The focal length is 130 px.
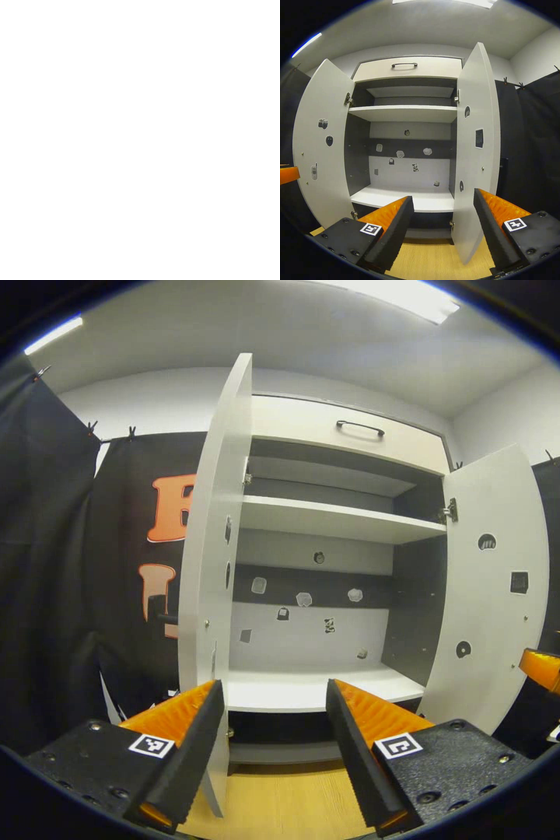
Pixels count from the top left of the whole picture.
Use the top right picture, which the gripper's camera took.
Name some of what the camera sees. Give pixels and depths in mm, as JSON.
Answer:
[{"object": "double-door shoe cabinet", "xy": [409, 155], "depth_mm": 751}, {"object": "closed drawer", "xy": [407, 66], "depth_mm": 462}]

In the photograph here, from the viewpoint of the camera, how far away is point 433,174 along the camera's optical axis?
2.408 ft

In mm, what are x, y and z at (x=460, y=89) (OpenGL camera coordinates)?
(141, 210, -397)

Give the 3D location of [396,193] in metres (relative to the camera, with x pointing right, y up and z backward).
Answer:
(-0.142, -0.331, -0.620)

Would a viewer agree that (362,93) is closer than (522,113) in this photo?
Yes

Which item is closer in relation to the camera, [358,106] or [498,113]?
[498,113]

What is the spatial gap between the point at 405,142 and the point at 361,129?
0.915 feet

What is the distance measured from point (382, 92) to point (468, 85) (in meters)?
0.518

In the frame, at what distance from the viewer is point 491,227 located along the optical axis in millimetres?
59

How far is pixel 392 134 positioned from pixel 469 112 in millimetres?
549

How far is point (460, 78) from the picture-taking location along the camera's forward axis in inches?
16.22

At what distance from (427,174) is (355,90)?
2.222 feet

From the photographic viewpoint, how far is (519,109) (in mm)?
879

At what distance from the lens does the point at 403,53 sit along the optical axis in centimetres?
132.9

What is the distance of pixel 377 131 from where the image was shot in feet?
2.515

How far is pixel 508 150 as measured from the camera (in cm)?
85.3

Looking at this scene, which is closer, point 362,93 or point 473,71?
point 473,71

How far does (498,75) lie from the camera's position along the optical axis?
124.4 cm
